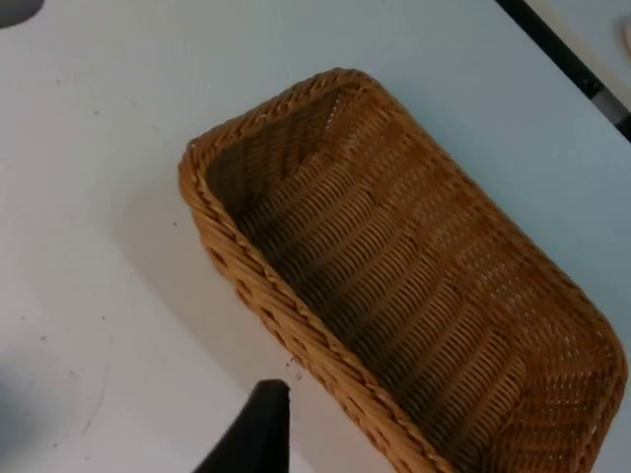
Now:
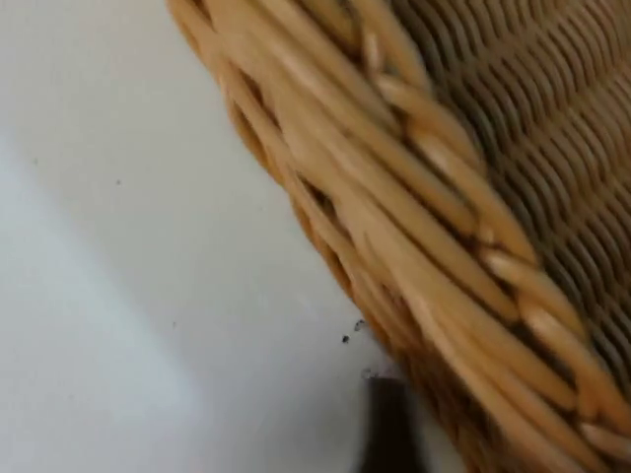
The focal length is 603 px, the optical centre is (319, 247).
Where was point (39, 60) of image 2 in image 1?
[177, 289]
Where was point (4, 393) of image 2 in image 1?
[183, 394]
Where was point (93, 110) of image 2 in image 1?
[196, 302]
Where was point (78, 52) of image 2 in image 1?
[188, 284]
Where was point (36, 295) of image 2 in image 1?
[188, 363]
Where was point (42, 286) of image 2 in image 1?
[189, 360]
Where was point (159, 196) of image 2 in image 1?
[221, 327]
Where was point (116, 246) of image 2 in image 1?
[210, 345]
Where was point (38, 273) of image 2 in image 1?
[188, 356]
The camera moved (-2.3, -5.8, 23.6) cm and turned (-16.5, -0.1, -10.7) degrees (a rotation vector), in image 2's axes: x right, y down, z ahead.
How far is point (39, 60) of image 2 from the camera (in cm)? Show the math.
Same point in image 1: (177, 289)
Lens distortion: small
With the camera's turn undone = (177, 289) rotated by (16.5, 0.1, 10.7) degrees = (185, 86)
Disparity in x = 185 - 39 = 146 px
Pixels from centre = 185 - 319 = -134 px
Depth = (focal length * move right - pixels from centre * move ahead) / disparity = (603 * (-2.3) - (-134) * 23.6) / 146 = (-1386.9 - (-3162.4)) / 146 = 1775.5 / 146 = 12.2 cm
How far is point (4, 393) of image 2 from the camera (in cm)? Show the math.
Same point in image 1: (183, 394)
Lens distortion: small
With the camera's turn undone = (183, 394) rotated by (16.5, 0.1, 10.7) degrees = (179, 192)
Disparity in y = 192 - 393 = -201 px
Pixels from centre = 192 - 247 = -55 px
Depth = (focal length * move down - pixels from centre * move ahead) / disparity = (603 * (-5.8) - (-55) * 23.6) / (-201) = (-3497.4 - (-1298)) / (-201) = -2199.4 / (-201) = 10.9 cm
